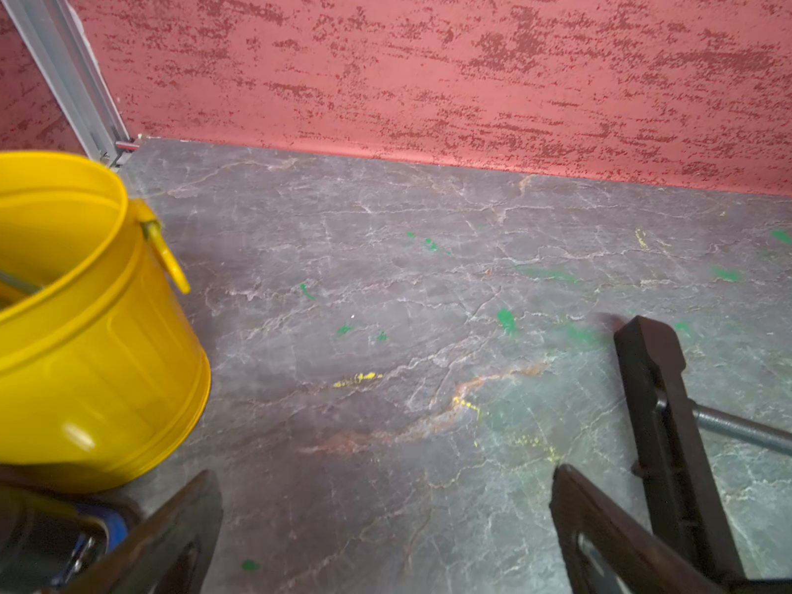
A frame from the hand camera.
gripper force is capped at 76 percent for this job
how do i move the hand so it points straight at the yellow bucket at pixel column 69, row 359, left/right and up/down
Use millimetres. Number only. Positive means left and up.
(+106, +19)
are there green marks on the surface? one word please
yes
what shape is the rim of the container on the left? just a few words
round, like a circle
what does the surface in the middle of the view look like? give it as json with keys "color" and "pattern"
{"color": "grey", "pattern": "marble-like veins"}
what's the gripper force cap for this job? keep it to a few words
76 percent
